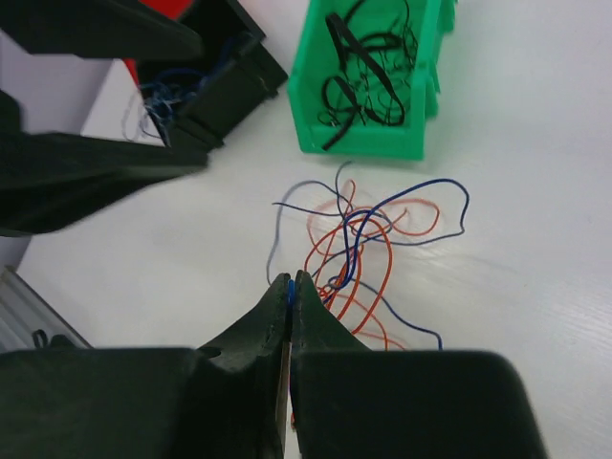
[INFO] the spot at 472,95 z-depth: 0.341 meters
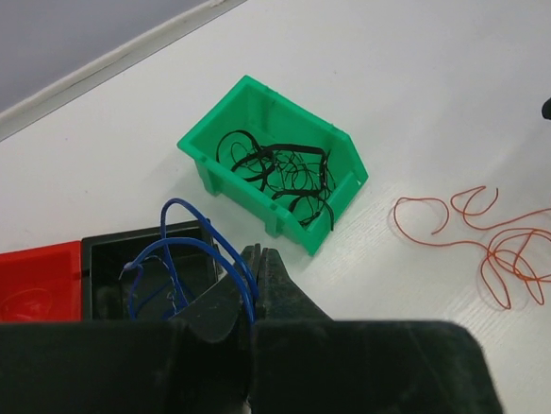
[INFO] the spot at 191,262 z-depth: 0.412 meters
